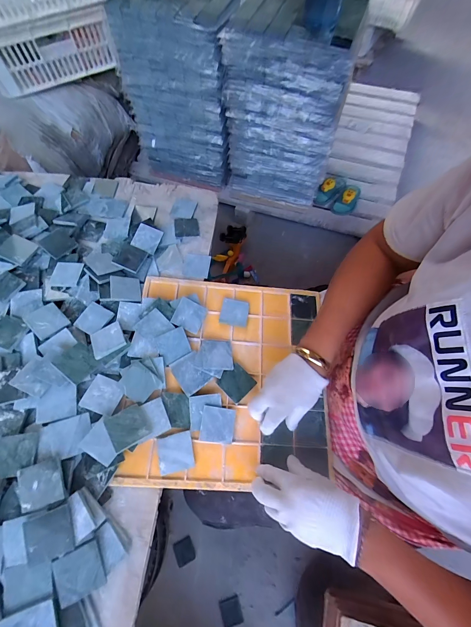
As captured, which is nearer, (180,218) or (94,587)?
(94,587)

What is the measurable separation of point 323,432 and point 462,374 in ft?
0.798

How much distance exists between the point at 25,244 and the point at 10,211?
5.19 inches

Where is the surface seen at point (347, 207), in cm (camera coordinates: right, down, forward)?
(47.2, -44.8, 114.6)

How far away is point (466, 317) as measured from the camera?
229 millimetres

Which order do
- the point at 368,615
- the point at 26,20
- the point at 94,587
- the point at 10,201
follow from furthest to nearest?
the point at 26,20
the point at 10,201
the point at 368,615
the point at 94,587

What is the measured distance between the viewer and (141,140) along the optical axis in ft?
3.660

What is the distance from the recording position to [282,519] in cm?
33.3

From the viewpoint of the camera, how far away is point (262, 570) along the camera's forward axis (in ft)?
2.422

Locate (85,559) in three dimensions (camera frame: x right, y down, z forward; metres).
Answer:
(-0.187, 0.308, 0.339)

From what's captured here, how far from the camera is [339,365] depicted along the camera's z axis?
0.413 m

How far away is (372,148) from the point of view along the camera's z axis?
1411 millimetres

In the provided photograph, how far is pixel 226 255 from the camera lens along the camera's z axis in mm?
1119

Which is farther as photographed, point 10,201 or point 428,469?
point 10,201

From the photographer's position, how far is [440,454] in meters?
0.239

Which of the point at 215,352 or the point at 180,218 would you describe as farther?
the point at 180,218

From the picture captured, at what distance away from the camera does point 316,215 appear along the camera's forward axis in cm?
116.7

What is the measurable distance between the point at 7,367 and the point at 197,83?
1.003m

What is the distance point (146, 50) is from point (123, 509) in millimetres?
1179

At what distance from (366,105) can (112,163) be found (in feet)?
5.326

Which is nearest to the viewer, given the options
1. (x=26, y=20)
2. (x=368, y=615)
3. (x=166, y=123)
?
(x=368, y=615)

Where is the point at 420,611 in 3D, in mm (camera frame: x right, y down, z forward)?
(183, 295, 269)

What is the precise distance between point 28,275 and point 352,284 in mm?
542
